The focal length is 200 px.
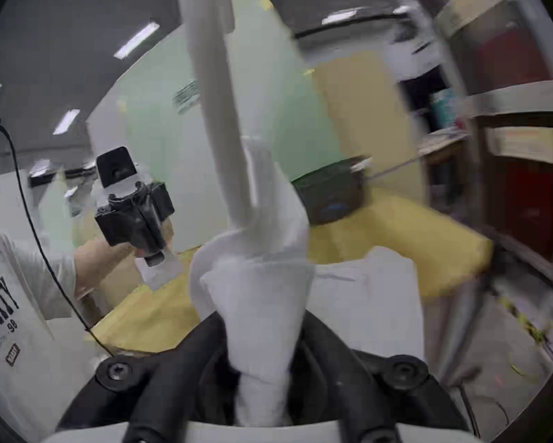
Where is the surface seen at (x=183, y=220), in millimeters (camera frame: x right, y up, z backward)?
(-554, 0, -1096)

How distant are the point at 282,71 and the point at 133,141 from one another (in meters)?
1.023

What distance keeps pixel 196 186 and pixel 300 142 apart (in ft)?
2.006

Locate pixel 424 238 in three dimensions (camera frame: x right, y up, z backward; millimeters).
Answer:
(306, -40, -336)

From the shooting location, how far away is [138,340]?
1.225 feet

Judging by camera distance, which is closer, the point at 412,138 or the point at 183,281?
the point at 183,281

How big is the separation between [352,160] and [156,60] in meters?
1.334

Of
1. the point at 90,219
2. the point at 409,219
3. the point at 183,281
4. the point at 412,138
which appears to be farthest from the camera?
the point at 90,219

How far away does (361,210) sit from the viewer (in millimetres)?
625

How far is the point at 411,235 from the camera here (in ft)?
1.210

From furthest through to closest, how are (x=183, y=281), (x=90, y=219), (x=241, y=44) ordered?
1. (x=90, y=219)
2. (x=241, y=44)
3. (x=183, y=281)

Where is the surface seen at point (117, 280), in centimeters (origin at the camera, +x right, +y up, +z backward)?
(-142.5, -57.0, -136.1)

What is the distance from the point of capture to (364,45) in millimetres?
2904

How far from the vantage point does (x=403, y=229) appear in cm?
40.4

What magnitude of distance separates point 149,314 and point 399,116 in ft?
4.601

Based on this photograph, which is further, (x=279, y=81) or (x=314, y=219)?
(x=279, y=81)

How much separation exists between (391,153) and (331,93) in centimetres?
44.7

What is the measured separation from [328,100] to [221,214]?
829mm

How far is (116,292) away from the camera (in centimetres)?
141.5

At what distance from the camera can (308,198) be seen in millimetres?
655

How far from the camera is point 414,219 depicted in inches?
16.39

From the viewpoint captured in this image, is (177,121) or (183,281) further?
(177,121)

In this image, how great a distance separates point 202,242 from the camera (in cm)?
112.1
